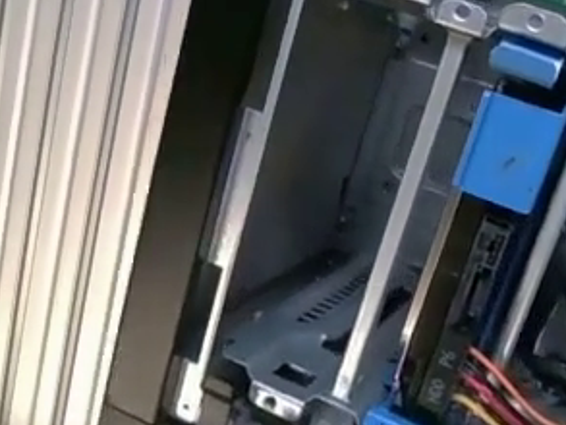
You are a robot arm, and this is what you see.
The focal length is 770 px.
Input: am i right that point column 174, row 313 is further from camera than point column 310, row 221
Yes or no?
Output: No.
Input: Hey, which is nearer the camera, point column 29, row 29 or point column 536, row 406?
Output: Point column 536, row 406.
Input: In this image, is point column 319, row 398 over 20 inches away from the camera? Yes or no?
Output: No.
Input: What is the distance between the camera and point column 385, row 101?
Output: 14.2 inches.
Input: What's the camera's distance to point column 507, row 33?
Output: 7.3 inches.
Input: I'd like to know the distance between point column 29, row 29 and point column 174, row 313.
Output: 11.3 inches.
